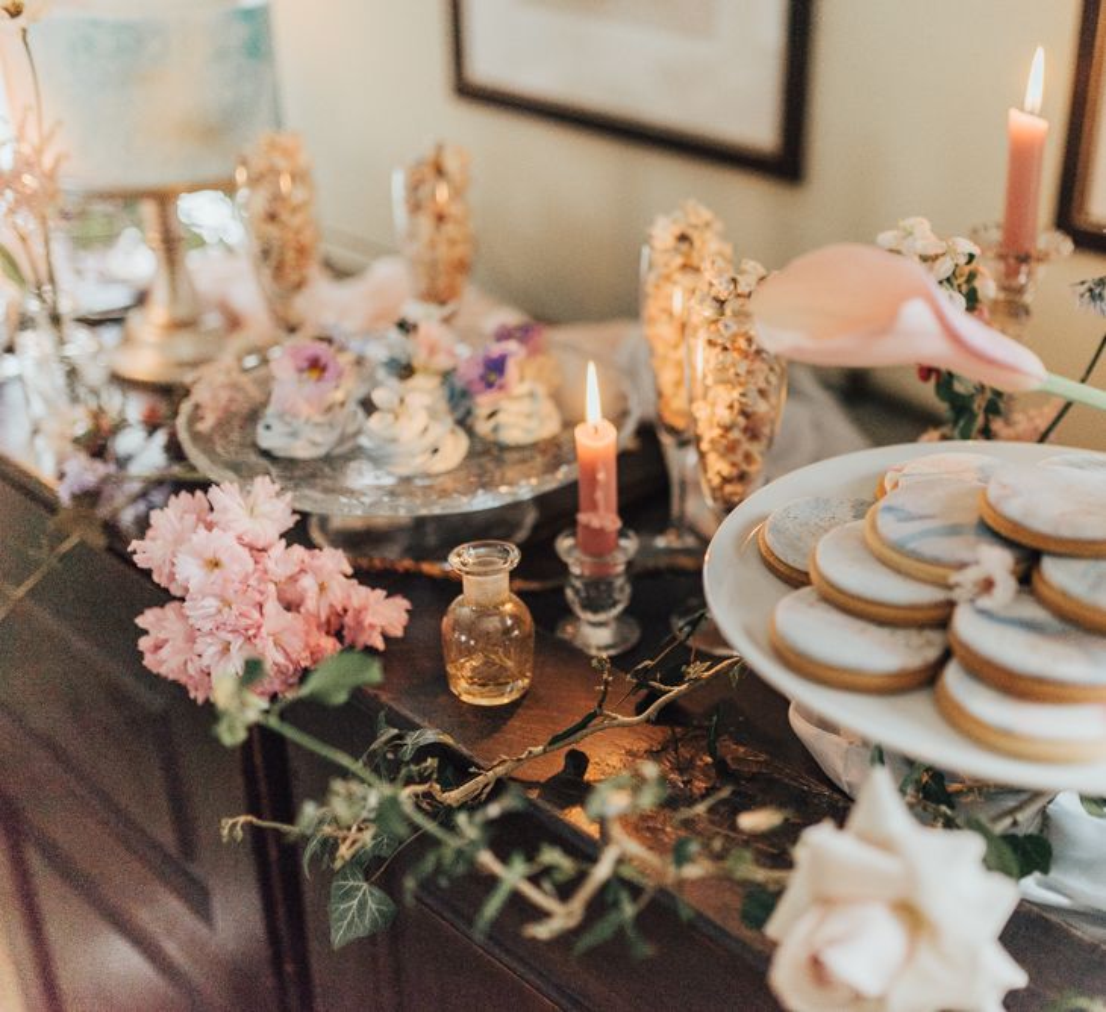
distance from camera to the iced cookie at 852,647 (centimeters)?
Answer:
85.6 centimeters, roughly.
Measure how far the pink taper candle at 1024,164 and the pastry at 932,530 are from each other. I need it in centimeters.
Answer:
~27.0 centimeters
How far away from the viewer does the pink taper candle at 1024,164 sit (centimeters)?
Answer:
The depth is 106.7 centimeters.
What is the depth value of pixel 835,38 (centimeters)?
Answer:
127.6 centimeters or so.
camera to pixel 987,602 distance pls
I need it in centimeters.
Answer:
85.5 centimeters, roughly.
